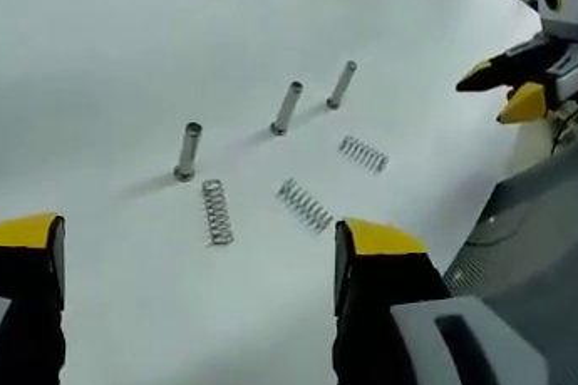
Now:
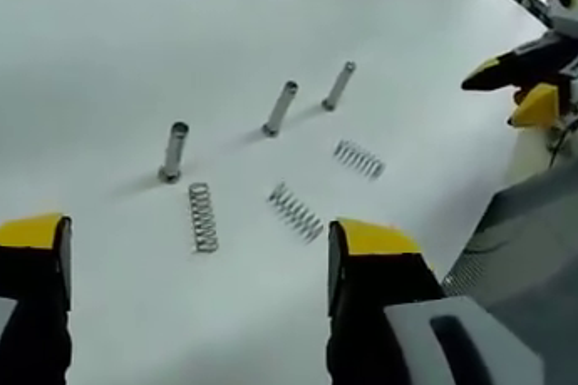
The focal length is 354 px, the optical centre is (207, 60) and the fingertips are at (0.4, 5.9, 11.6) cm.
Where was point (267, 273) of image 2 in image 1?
[278, 264]
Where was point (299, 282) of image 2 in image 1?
[308, 276]
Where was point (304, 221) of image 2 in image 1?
[312, 213]
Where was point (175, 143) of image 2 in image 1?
[189, 142]
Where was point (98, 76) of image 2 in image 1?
[108, 83]
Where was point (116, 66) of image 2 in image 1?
[126, 73]
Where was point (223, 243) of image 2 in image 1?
[237, 236]
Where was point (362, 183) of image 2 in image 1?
[367, 176]
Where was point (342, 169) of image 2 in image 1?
[347, 163]
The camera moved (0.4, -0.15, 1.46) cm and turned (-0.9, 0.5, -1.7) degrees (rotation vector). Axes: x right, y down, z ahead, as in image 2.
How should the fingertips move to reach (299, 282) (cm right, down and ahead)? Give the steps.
Same point in image 1: (308, 276)
Lens distortion: too large to triangulate
Estimated depth ≈ 21.1 cm
Right of the camera ≈ 6.5 cm
Down from the camera ≈ 15.8 cm
Offset = (right, down, depth) − fingertips = (6.5, 15.8, 21.1) − (0.4, 5.9, 11.6) = (6.1, 9.9, 9.5) cm
Would closing now pinch that exact spot? no
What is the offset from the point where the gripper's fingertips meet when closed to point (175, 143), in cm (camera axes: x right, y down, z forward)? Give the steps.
Same point in image 1: (189, 142)
Lens distortion: small
Without the rotation = (189, 142) rotated by (0.9, -0.5, 1.7) degrees = (184, 136)
Shift in x = 184 − 175 = 9 px, too small to triangulate
Estimated depth ≈ 23.4 cm
Right of the camera = (x − centre x) × depth / focal length = (175 − 207) × 23.4 / 354 = -2.1 cm
Down from the camera = (y − centre y) × depth / focal length = (143 − 60) × 23.4 / 354 = 5.5 cm
Offset = (right, down, depth) − fingertips = (-2.1, 5.5, 23.4) − (0.4, 5.9, 11.6) = (-2.5, -0.4, 11.8) cm
Would closing now pinch that exact spot? no
